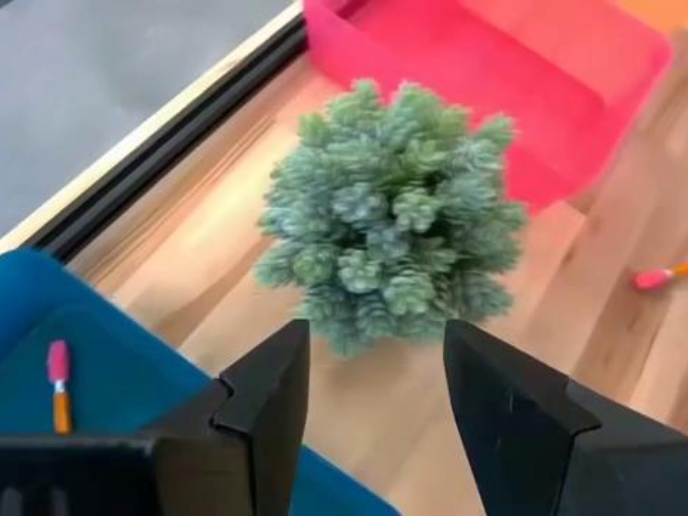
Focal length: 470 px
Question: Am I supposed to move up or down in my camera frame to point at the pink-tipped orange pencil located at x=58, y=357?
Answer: down

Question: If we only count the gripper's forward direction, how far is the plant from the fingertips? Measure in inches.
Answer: 4

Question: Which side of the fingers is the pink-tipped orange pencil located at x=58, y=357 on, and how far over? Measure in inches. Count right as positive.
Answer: -7

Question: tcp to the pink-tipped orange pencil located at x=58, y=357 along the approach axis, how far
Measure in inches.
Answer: 6

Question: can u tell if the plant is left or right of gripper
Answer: right

